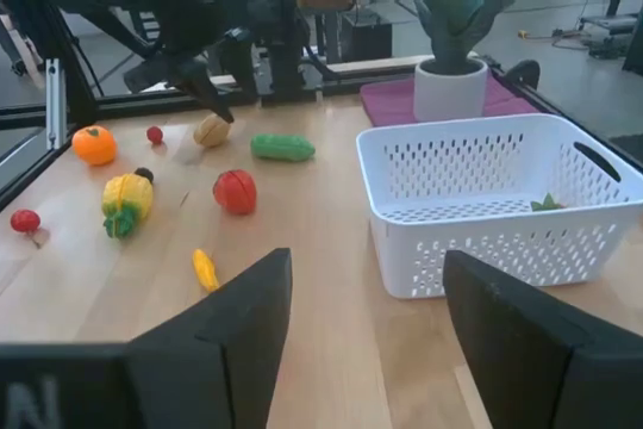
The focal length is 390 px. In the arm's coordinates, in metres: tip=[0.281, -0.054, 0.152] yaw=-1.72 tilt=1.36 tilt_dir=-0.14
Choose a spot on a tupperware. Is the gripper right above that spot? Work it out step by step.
Tupperware: at (499, 204)
Going straight down, the gripper lands: below the picture
Error right in the picture ≈ 0.152 m
Error up in the picture ≈ 0.258 m
Picture right, in the arm's axes = (cos(yaw), sin(yaw)) = (cos(-1.72), sin(-1.72)) = (-0.149, -0.989)
Picture up, in the arm's axes = (-sin(yaw), cos(yaw)) = (0.989, -0.149)
Move = error right * picture right + error up * picture up = 0.152 * (-0.149, -0.989) + 0.258 * (0.989, -0.149) = (0.233, -0.189) m
Target = tip + move = (0.281, -0.054) + (0.233, -0.189) = (0.514, -0.243) m
Length of the move = sqrt(0.233^2 + (-0.189)^2) = 0.300 m
Lined up (within 0.02 m)? 0.300 >= 0.02, so no
